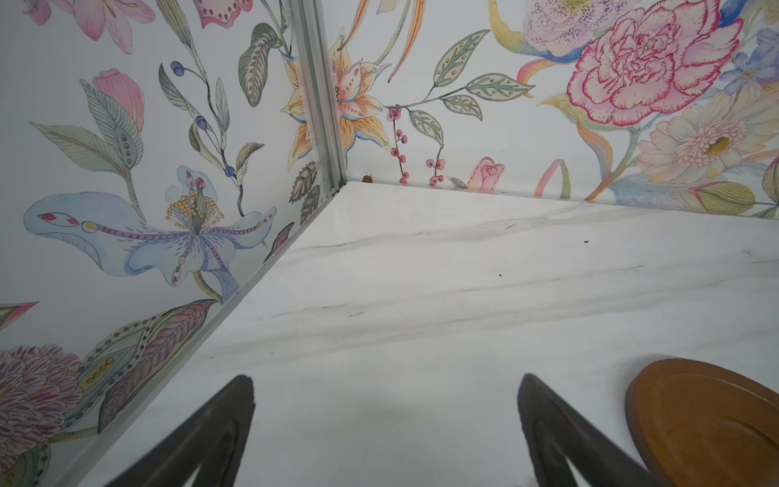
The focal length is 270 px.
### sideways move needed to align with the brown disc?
Probably 7.9 in to the right.

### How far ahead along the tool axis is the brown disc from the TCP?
1.7 in more.

